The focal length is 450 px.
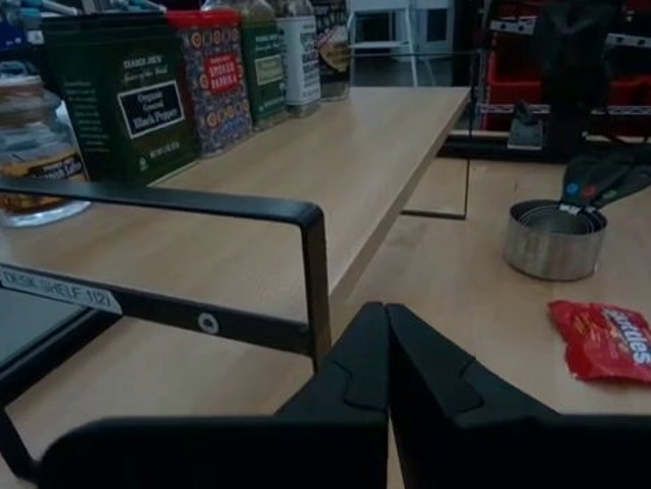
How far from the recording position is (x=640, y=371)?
27.7 cm

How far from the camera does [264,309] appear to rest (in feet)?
0.443

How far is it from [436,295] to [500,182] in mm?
301

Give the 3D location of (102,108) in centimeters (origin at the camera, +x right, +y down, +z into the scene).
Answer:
(-10.1, -6.2, 20.7)

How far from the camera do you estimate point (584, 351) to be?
0.973 ft

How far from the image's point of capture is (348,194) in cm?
21.4

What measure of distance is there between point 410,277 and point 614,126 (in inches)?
75.48

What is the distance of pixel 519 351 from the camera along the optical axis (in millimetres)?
317

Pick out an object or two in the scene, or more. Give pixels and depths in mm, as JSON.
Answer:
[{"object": "small cork-lidded jar", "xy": [22, 141], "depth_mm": 190}]

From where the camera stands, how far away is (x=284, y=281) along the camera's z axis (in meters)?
0.148

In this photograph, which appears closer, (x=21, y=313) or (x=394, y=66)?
(x=21, y=313)

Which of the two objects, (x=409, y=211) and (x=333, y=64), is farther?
(x=409, y=211)

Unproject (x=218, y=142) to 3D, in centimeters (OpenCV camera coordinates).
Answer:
(-6.7, -6.4, 28.2)

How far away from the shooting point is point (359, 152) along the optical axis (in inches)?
10.75

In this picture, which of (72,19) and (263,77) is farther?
(263,77)

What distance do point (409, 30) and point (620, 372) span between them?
5485 millimetres

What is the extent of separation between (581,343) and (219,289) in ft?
0.893

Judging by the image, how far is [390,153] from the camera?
0.882ft
